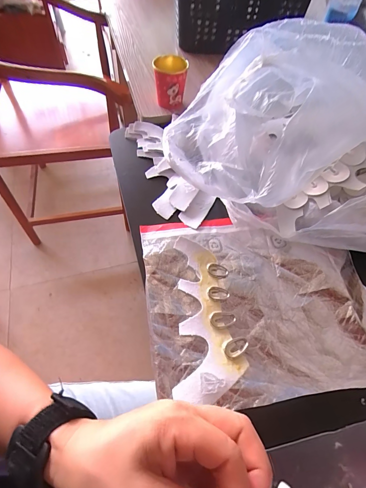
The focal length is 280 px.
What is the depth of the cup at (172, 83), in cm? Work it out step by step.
Edge pixels: (171, 54), (171, 112)
Actual size ≈ 10.9 cm
Apparent size = 112 - 54 = 58 px
Depth = focal length × actual size / apparent size = 280 × 10.9 / 58 = 52.6 cm
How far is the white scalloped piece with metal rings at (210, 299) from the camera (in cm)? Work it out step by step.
Edge pixels: (198, 243), (196, 404)
Actual size ≈ 19.9 cm
Apparent size = √((198 - 196)² + (404 - 243)²) = 161 px
Depth = focal length × actual size / apparent size = 280 × 19.9 / 161 = 34.6 cm
